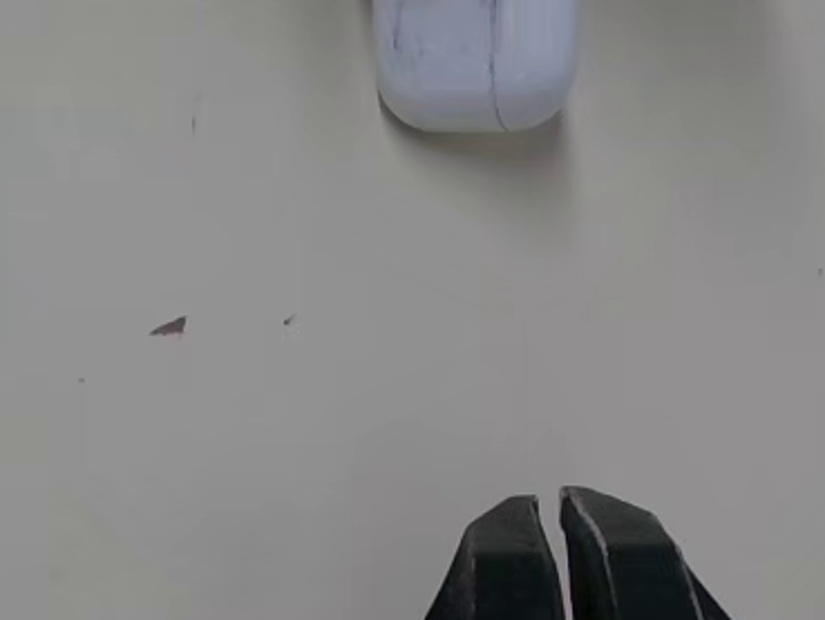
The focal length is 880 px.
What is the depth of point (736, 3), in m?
0.230
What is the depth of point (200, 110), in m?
0.181
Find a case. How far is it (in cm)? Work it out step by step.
Position in the image: (479, 16)
Edge pixels: (372, 12), (577, 12)
Span in the image = 577 − 372 = 205 px
Actual span ≈ 4.2 cm
Distance = focal length × actual span / span in the image = 880 × 4.2 / 205 = 18.0 cm
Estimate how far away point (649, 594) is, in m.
0.072
